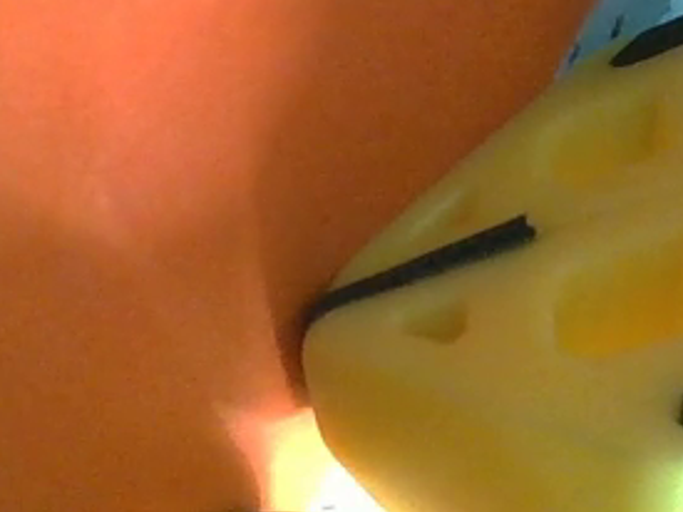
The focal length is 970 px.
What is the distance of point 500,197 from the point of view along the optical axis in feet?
0.27

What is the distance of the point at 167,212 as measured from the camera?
0.232ft

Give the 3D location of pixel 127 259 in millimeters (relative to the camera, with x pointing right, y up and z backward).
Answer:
(-16, 0, -70)

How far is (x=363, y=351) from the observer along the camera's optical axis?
0.254ft

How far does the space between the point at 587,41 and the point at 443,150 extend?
0.86 inches

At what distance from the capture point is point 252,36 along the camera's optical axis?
2.71 inches

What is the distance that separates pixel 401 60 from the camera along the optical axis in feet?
0.26

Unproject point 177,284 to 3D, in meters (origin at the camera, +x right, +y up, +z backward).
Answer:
(-0.013, -0.002, -0.074)

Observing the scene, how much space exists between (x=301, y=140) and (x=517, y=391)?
26 millimetres

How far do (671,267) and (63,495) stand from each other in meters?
0.05

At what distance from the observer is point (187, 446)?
83 mm

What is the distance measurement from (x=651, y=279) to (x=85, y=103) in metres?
0.04

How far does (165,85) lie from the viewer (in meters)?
0.07

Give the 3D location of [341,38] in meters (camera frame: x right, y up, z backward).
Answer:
(0.000, 0.017, -0.074)

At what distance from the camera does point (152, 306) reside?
0.242 ft

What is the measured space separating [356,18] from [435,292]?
22mm

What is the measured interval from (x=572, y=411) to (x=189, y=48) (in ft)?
0.11

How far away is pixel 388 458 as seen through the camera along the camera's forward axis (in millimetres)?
81
